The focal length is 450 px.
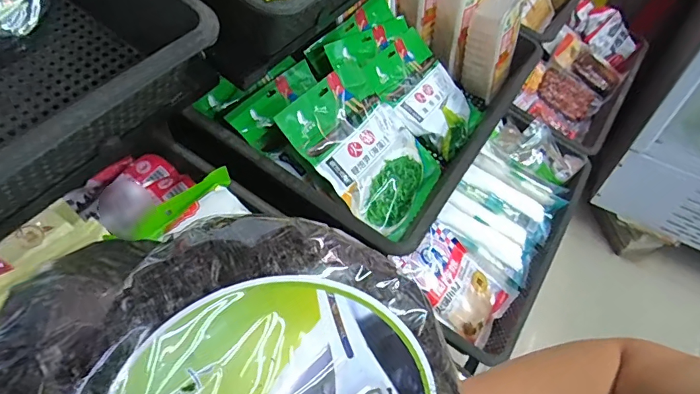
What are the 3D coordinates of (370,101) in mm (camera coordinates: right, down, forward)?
(30, -141, 669)

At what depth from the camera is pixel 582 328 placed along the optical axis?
1860 millimetres

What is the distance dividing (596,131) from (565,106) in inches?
5.73

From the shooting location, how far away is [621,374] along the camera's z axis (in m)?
0.327

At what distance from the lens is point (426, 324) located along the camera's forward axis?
0.200 metres

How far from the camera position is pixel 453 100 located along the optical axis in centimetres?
82.5

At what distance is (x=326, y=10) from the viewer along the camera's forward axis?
0.581 meters

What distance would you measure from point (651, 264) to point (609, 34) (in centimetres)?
90.7

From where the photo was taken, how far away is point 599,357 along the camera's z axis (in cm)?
34.4

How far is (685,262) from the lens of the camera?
1.598 metres

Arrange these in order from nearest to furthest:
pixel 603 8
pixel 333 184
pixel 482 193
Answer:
pixel 333 184, pixel 482 193, pixel 603 8

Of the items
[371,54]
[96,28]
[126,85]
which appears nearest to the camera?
[126,85]

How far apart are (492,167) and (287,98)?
0.519 meters

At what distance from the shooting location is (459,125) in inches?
32.06

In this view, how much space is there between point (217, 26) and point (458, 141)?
492 mm

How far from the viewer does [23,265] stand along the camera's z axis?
1.557 ft

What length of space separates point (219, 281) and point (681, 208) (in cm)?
174.3

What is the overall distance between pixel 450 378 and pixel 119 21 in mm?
490

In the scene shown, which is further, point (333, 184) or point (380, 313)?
point (333, 184)

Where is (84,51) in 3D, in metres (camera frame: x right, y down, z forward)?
(-0.276, -0.151, 0.482)

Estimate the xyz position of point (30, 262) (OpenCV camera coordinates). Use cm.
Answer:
(-32.8, 6.7, 47.6)

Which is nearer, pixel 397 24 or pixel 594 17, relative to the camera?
pixel 397 24
